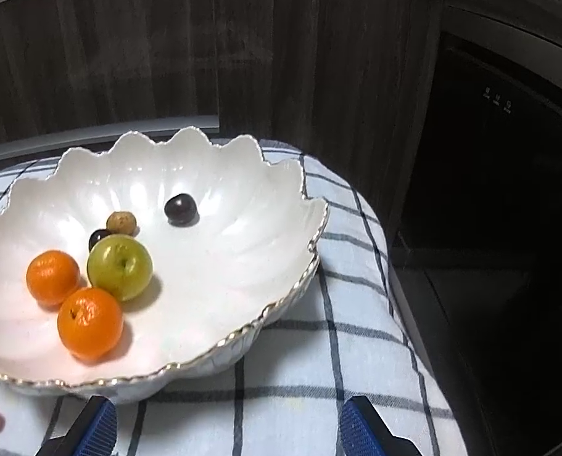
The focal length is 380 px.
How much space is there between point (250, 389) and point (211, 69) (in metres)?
0.589

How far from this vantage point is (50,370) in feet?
0.650

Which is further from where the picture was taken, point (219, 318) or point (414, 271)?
point (414, 271)

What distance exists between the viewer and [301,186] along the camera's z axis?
0.294 metres

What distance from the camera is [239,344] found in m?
0.174

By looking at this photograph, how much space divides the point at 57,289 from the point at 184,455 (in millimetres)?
153

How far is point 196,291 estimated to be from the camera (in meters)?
0.276

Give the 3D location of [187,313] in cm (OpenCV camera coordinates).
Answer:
(-6.5, 6.0, 25.7)

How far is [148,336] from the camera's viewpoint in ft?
0.783

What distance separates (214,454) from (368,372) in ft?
0.357

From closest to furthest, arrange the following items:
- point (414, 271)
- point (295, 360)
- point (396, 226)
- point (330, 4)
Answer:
point (295, 360), point (330, 4), point (414, 271), point (396, 226)

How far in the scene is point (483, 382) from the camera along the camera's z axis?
520 mm

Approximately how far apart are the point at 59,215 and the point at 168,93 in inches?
16.45

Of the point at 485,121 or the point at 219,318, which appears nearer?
the point at 219,318

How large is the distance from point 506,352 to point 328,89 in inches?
21.52

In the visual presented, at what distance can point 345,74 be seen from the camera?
0.678m

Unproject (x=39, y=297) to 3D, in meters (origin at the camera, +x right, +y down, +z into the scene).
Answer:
(-0.179, 0.047, 0.239)

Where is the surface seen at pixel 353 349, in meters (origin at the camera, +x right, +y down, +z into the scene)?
(0.050, 0.079, 0.240)

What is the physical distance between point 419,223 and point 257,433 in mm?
670

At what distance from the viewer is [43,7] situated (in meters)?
0.503

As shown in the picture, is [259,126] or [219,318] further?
[259,126]

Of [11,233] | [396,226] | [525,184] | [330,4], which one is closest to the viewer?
[11,233]

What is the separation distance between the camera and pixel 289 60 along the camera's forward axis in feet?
2.141
